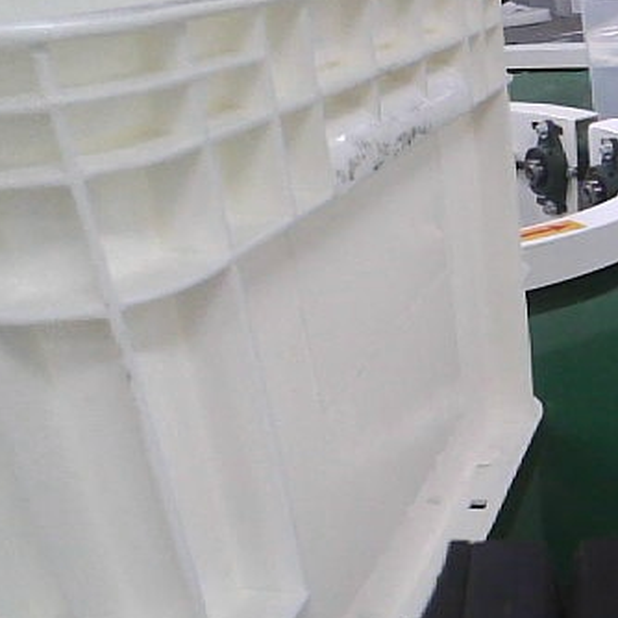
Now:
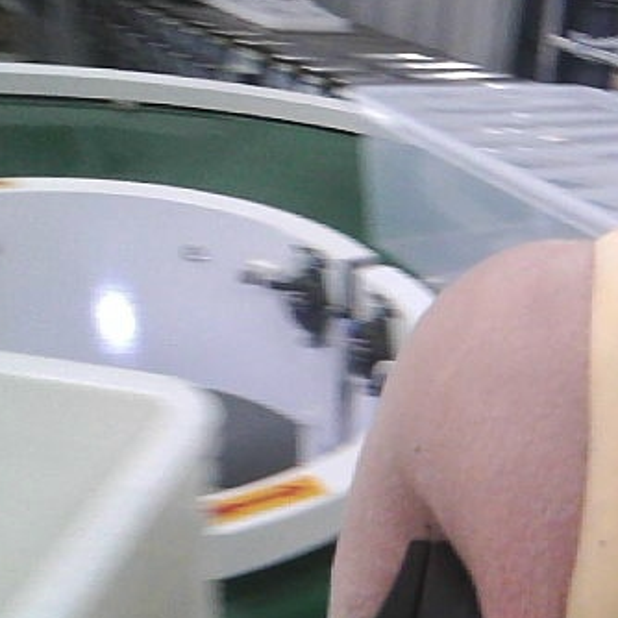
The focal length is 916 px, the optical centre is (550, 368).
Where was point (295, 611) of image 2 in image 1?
[572, 314]
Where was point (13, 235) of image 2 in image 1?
hidden
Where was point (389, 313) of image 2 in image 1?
out of view
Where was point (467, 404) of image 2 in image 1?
out of view
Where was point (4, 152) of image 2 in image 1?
hidden
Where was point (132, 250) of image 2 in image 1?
hidden
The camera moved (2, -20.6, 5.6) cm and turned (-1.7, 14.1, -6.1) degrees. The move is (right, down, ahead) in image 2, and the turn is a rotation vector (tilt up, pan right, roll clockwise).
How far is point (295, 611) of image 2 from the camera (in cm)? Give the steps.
Same point in image 1: (572, 314)
Lens distortion: small
Without the rotation = (572, 314) rotated by (1.7, -14.1, 6.1) degrees = (351, 275)
Shift in y = 275 - 611 = -336 px
Pixels from centre = 275 - 368 = -93 px
Depth = (focal length * move down - pixels from centre * move ahead) / shift = (916 * (-20.6) - (-93) * 5.6) / (-336) = (-18869.6 - (-520.8)) / (-336) = -18348.8 / (-336) = 54.6 cm
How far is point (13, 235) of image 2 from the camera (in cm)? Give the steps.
Same point in image 1: hidden, so can't triangulate
Estimated depth: about 96.4 cm
